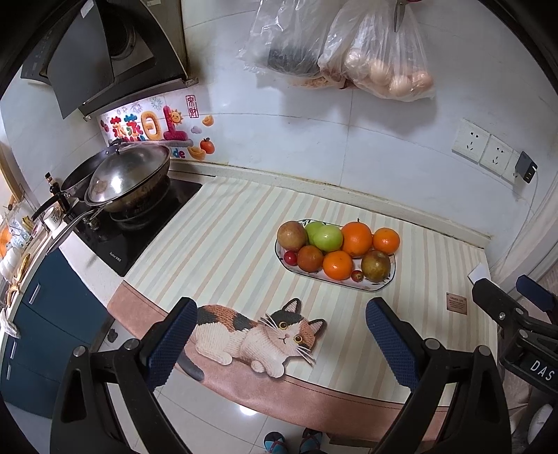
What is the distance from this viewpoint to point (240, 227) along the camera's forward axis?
0.546 meters

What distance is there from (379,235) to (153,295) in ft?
1.718

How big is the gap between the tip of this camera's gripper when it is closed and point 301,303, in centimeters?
29.7

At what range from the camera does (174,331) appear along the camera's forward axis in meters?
0.081

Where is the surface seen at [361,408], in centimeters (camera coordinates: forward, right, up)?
(26.1, 14.0, -29.6)

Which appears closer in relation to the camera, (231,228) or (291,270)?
(291,270)

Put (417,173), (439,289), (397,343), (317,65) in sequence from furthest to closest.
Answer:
(417,173) > (439,289) > (317,65) > (397,343)

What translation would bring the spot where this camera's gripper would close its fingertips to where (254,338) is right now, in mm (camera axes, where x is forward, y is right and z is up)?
(232, -48, -152)

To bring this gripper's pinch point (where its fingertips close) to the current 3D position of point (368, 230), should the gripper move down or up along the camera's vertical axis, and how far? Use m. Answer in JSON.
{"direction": "up", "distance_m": 0.049}

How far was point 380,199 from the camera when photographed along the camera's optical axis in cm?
54.3

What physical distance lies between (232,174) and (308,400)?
0.661 metres

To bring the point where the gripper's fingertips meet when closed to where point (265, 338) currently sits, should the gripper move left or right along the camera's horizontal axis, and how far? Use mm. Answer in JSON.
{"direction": "left", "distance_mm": 27}

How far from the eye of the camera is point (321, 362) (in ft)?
1.077

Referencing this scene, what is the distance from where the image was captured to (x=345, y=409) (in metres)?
0.263

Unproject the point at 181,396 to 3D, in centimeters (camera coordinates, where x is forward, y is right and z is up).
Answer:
(82.1, -53.3, -85.7)

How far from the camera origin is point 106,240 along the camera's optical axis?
0.524 metres

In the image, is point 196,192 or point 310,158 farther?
point 196,192

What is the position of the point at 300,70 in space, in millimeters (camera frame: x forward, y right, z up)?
(297, 37, 297)

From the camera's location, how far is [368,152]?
0.466 meters

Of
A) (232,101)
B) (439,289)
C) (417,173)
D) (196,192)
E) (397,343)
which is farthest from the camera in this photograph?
(196,192)

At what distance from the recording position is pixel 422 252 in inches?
18.56

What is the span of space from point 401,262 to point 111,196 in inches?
29.76

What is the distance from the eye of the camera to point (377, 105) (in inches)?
14.55

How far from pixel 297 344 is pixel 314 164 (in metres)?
0.447

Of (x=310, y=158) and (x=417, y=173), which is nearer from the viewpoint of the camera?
(x=417, y=173)

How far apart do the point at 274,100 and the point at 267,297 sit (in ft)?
1.514

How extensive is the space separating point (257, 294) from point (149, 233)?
0.376 meters
